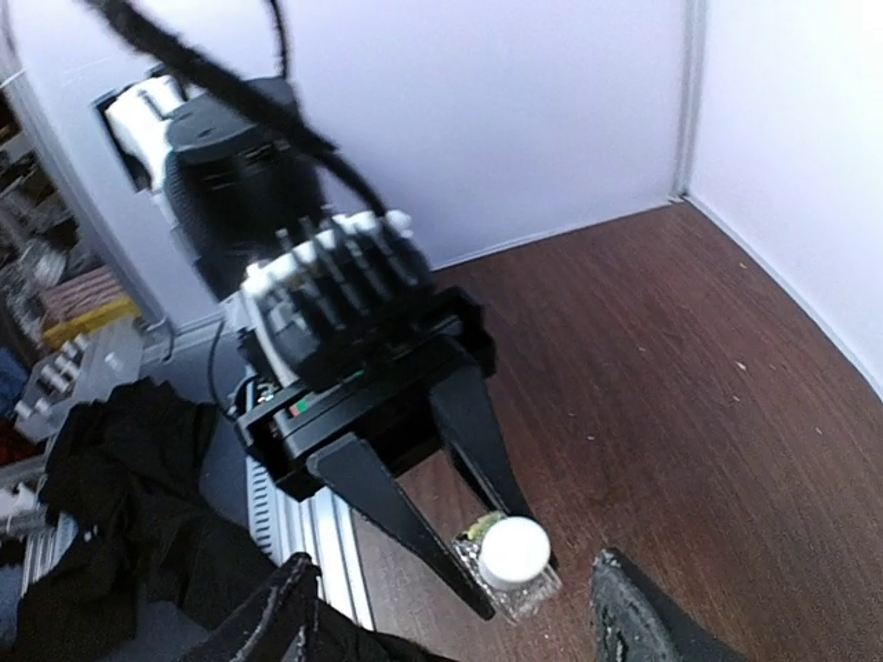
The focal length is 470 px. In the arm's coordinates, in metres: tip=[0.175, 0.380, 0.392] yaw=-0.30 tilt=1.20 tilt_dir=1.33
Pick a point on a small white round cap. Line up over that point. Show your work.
Small white round cap: pixel (516, 548)
Where the gripper would land: (480, 617)
Gap right in the image ~ 0.014 m
Gap up in the image ~ 0.016 m
Image right, in the arm's axes = (cos(yaw), sin(yaw)) = (cos(-0.30), sin(-0.30)) = (0.955, -0.296)
Image up, in the arm's axes = (-sin(yaw), cos(yaw)) = (0.296, 0.955)
Move = gap right * image right + gap up * image up = 0.014 * (0.955, -0.296) + 0.016 * (0.296, 0.955) = (0.018, 0.011) m
Goal = tip + move = (0.175, 0.380) + (0.018, 0.011) = (0.193, 0.391) m
Distance to move = sqrt(0.018**2 + 0.011**2) = 0.021 m
Lined up before the move (within 0.02 m)? 0.021 >= 0.02, so no
